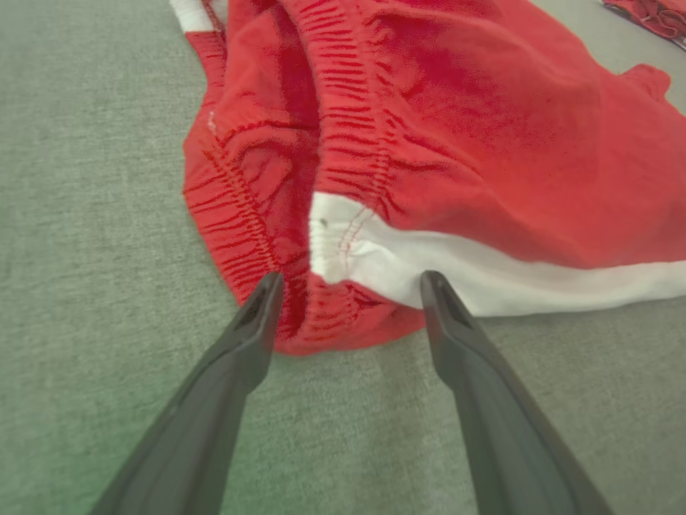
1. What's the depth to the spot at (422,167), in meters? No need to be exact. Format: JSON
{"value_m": 0.10}
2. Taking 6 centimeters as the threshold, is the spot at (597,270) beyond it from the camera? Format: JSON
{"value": true}
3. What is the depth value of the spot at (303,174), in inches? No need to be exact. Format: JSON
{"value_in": 4}
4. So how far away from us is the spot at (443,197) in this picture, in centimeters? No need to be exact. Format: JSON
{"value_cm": 10}
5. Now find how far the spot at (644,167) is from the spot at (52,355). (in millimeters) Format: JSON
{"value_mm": 229}
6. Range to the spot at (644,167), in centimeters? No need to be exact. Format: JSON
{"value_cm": 15}
